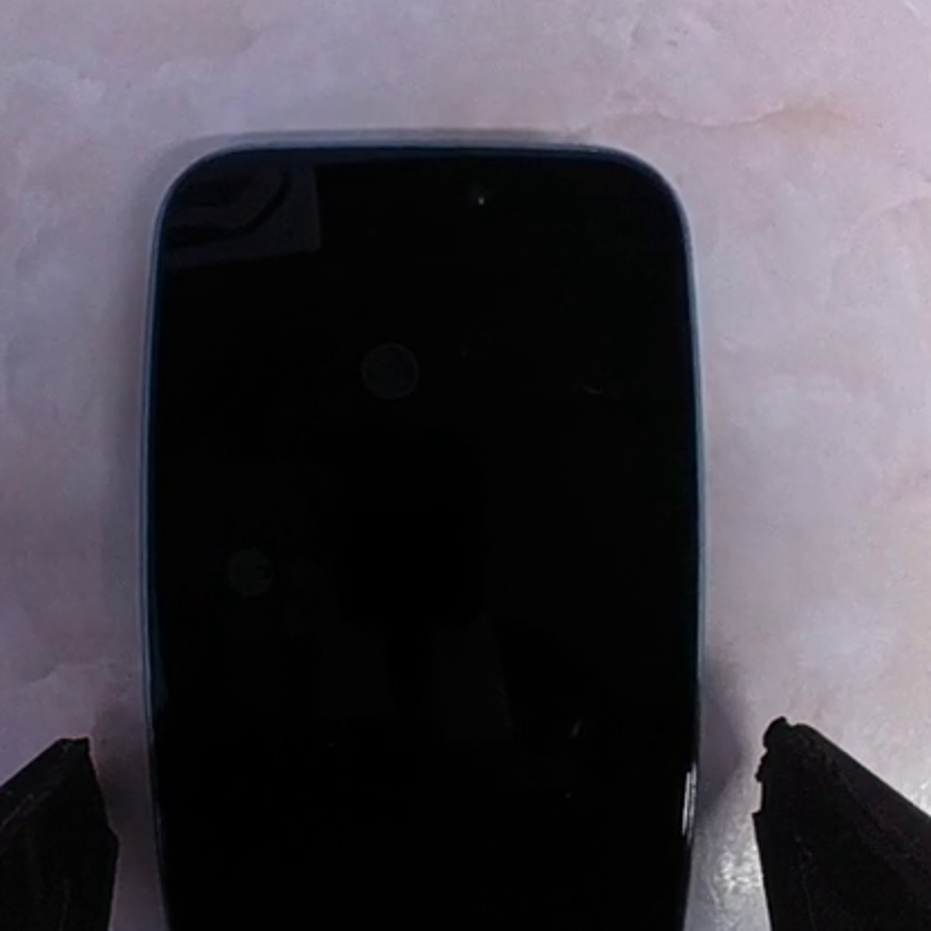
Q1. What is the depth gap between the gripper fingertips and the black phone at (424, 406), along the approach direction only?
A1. 1.0 inches

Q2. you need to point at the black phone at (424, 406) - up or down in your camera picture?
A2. up

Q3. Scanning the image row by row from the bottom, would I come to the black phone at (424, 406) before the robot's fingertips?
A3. no

